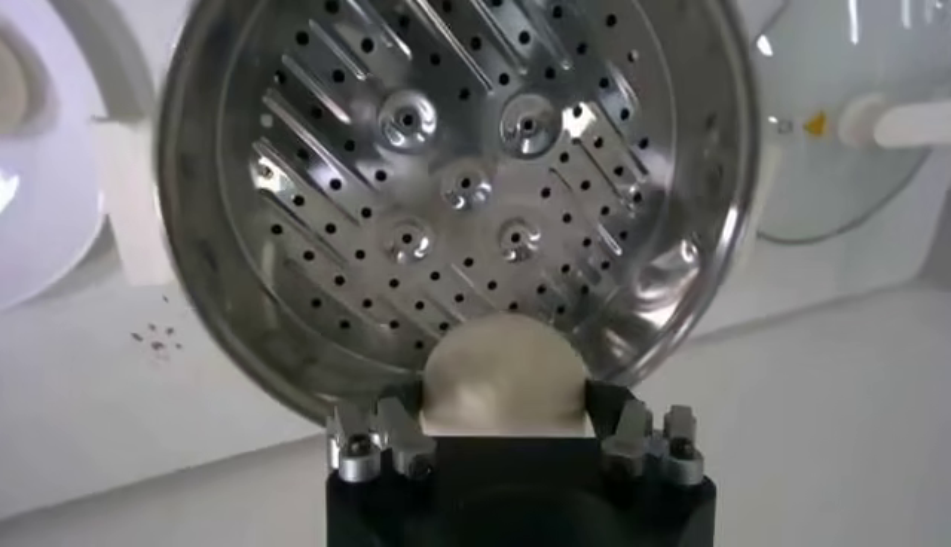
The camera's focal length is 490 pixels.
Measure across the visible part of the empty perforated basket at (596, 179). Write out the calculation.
True span ≈ 29.9 cm
Opposite edges: (164, 211), (754, 211)
Span in pixels = 754 − 164 = 590 px
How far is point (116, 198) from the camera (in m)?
0.229
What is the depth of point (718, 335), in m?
0.613
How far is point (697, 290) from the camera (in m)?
0.298
